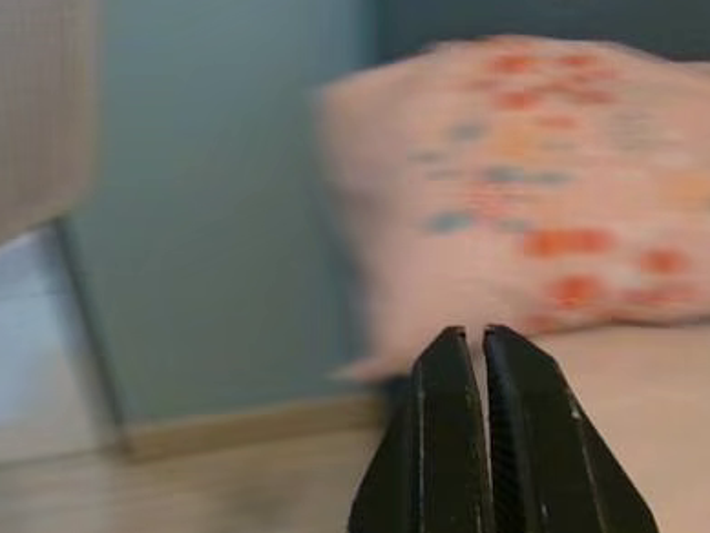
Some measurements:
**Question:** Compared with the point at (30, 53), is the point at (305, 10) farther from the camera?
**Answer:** Yes.

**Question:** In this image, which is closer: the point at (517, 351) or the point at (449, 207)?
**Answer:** The point at (517, 351).

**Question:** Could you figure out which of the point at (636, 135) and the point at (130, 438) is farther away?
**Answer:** The point at (130, 438).

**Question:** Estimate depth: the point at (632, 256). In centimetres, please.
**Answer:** 68.5 cm.

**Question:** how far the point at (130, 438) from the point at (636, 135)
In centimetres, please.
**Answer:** 90.6 cm.

